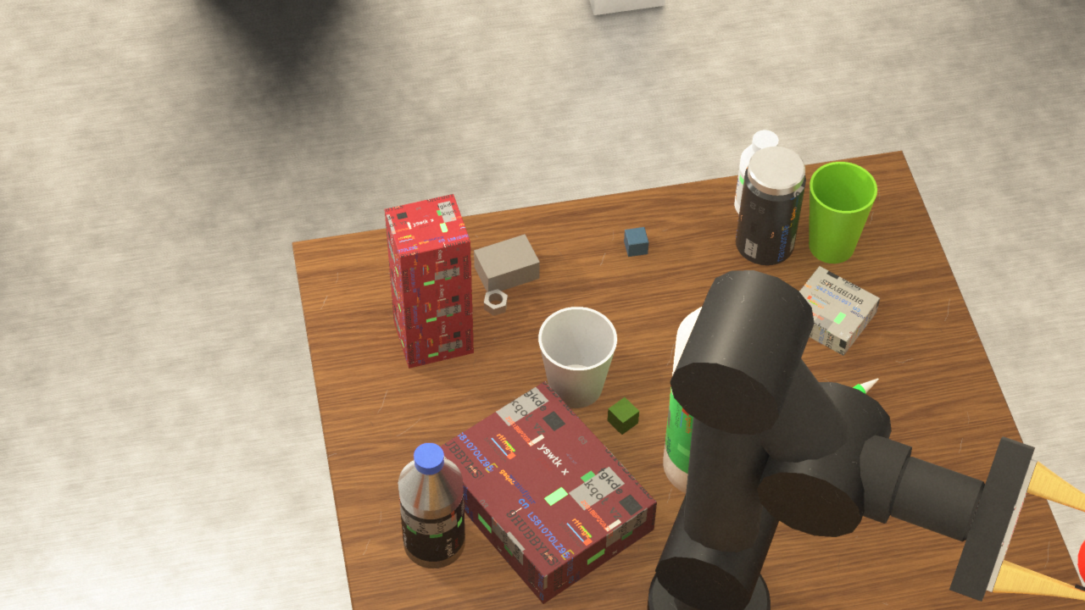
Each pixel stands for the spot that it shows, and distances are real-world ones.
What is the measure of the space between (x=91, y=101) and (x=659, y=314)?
1724mm

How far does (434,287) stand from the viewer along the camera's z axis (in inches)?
85.25

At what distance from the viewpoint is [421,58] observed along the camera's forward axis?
376.3 cm

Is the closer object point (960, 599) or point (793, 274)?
point (960, 599)

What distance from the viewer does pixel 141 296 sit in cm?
341.8

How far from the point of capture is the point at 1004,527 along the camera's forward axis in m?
1.75

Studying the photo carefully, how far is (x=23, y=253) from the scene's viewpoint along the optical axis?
3472mm

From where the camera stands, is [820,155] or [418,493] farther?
[820,155]

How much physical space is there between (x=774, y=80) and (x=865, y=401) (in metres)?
2.01

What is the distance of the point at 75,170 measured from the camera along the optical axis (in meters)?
3.59

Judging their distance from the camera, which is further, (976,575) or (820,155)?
(820,155)

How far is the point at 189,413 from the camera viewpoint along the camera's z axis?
3.28 metres

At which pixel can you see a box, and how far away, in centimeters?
[431,280], 215.3 centimeters

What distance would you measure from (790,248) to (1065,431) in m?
1.11

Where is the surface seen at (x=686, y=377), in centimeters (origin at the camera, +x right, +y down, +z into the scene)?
(12.1, 6.1, 167.9)

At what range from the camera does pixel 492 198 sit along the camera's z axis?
11.675ft

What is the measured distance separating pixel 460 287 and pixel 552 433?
0.19m

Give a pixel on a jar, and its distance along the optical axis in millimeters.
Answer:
[770, 205], 2271 millimeters

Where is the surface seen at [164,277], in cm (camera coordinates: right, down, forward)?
(-65.4, -4.8, 344.4)
